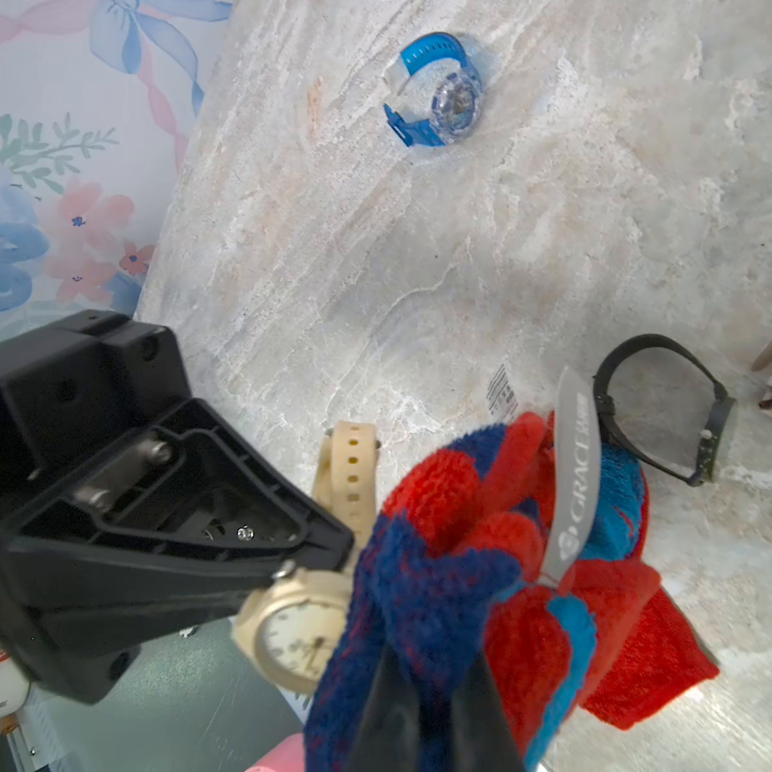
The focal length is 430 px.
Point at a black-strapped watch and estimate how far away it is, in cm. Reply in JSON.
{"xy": [648, 341], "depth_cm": 24.5}
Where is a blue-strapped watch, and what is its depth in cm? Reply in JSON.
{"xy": [459, 94], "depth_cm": 29.5}
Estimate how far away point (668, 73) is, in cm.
25.5
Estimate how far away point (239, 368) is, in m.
0.432
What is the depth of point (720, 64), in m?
0.241
